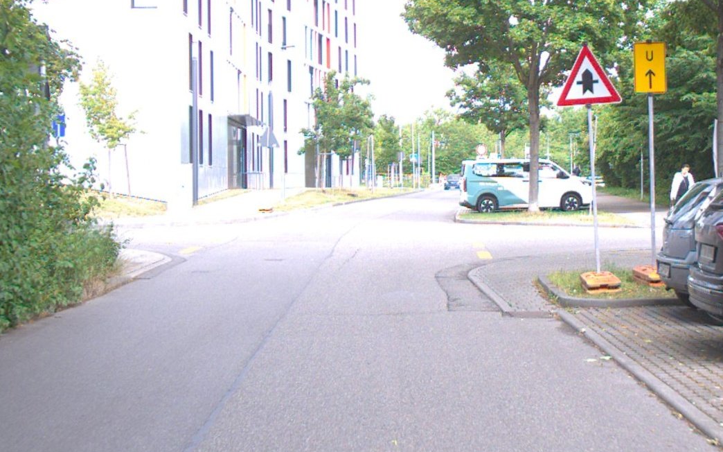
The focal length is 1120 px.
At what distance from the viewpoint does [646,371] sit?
8639 mm

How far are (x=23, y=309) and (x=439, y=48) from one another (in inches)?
1123

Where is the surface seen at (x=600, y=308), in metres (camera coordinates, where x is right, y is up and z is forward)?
(2.74, -0.90, 12.78)

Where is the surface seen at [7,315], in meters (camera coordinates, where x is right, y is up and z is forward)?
(-3.16, -0.76, 10.20)

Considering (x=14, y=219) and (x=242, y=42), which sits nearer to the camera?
(x=14, y=219)

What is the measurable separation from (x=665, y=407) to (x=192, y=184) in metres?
35.0

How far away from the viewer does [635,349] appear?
9.89 meters

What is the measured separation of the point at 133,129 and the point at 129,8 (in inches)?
215

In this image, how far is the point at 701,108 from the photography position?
120 ft

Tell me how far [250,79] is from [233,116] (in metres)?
6.55

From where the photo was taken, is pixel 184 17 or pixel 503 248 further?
pixel 184 17

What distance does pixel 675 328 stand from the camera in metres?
10.9

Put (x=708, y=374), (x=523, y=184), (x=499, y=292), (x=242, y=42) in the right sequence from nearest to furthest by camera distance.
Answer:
(x=708, y=374) < (x=499, y=292) < (x=523, y=184) < (x=242, y=42)

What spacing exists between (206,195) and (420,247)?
87.1ft

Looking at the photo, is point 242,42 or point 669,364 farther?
point 242,42

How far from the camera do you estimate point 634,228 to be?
28926 millimetres

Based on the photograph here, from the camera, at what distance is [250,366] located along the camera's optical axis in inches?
358

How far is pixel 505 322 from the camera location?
11838 millimetres

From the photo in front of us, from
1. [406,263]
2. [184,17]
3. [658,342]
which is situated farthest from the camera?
[184,17]

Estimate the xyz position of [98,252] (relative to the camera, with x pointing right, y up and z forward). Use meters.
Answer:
(-3.22, -0.30, 13.93)

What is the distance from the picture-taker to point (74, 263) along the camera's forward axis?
42.3 feet

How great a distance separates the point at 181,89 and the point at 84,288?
3116 centimetres

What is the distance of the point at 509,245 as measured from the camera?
24423mm
